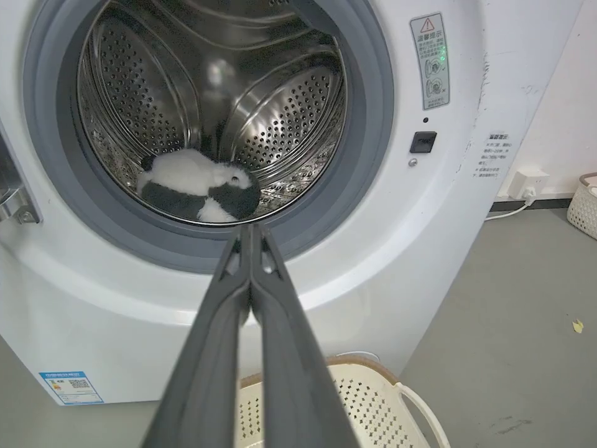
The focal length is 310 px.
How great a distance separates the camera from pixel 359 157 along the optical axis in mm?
320

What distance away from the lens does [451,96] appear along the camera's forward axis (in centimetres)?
30.0

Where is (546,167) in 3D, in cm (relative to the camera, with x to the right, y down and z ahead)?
(81.7, -18.7, 108.6)

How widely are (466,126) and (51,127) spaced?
0.384 meters

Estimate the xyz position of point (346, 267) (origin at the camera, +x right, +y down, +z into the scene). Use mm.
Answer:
(58, 57, 406)

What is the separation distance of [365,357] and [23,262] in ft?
1.543

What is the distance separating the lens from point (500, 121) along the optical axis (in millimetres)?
303

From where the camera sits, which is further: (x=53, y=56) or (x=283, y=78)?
(x=283, y=78)

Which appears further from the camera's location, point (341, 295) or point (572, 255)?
point (572, 255)

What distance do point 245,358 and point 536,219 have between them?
45.05 inches

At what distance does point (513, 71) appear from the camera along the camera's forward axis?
0.910 ft

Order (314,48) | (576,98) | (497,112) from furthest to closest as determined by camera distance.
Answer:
1. (576,98)
2. (314,48)
3. (497,112)

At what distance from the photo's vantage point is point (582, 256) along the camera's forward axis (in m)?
0.994

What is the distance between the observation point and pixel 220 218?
484 mm

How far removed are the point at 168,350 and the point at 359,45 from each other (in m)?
0.439

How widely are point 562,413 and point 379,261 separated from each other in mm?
535

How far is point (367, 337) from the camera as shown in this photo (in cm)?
48.0

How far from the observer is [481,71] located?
27.6 cm

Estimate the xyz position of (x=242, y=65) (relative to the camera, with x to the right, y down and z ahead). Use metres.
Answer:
(-0.114, -0.318, 0.587)

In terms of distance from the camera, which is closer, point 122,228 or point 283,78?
point 122,228

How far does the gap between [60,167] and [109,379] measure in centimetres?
35.6

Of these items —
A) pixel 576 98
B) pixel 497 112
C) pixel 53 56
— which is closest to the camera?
pixel 53 56

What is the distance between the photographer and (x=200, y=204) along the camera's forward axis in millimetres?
484
